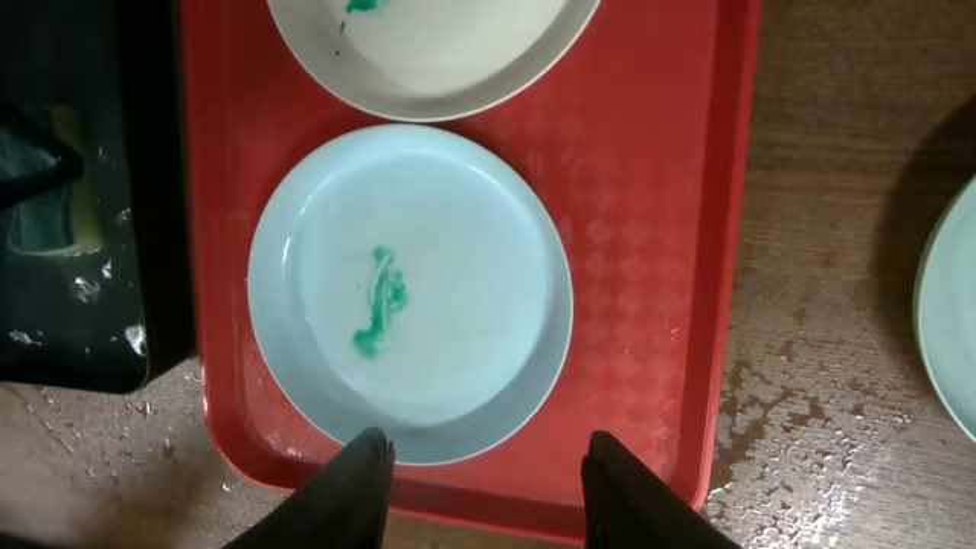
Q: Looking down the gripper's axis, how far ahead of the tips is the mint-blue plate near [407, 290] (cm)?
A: 18.4 centimeters
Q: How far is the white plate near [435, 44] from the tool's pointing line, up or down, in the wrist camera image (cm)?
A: Up by 7.3 centimeters
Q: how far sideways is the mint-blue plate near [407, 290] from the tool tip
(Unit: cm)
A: Left by 4.5 centimeters
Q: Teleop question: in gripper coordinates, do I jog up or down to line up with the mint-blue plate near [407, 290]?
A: Down
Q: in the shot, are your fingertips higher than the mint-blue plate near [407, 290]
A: No
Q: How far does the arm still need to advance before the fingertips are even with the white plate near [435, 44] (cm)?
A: 22.1 centimeters
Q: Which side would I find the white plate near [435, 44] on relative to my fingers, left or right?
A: Left
